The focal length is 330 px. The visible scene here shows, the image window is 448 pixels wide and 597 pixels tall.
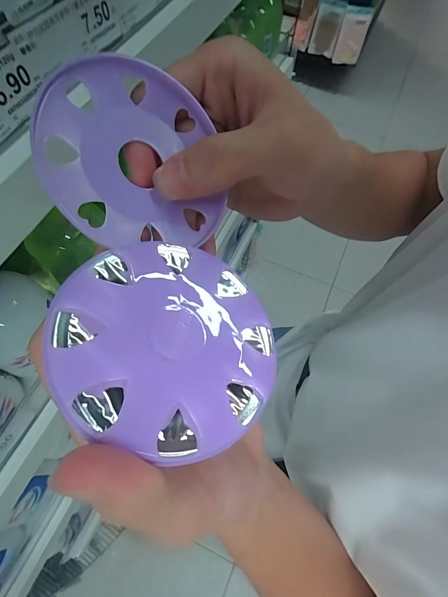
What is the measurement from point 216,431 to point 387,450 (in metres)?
0.171

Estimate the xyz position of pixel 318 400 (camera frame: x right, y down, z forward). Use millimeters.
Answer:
(91, 99, 315)

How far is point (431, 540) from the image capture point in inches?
6.87

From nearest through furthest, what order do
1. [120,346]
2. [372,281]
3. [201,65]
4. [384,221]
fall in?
[120,346]
[201,65]
[384,221]
[372,281]

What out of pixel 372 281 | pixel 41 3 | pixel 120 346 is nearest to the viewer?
pixel 120 346

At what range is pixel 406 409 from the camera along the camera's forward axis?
21.6 centimetres

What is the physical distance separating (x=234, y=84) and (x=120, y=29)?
14.1 cm

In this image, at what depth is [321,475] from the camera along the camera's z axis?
0.267 meters

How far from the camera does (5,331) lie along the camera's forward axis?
285 millimetres

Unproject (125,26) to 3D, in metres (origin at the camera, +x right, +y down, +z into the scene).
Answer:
(-0.067, -0.185, 0.222)

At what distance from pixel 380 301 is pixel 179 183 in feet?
0.760

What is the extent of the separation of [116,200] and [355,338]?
24.1cm

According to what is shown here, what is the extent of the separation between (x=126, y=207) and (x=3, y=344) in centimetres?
23.8

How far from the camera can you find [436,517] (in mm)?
171

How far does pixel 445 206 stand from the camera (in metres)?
0.268

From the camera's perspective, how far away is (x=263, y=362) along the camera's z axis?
0.111 metres

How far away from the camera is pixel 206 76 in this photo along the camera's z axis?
135mm

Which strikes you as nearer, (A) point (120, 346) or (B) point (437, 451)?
(A) point (120, 346)

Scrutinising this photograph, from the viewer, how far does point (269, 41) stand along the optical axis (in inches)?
22.81

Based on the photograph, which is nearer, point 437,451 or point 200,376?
point 200,376

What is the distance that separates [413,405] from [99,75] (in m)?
0.244

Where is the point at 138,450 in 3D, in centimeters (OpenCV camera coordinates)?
(-2.3, 4.1, 8.7)
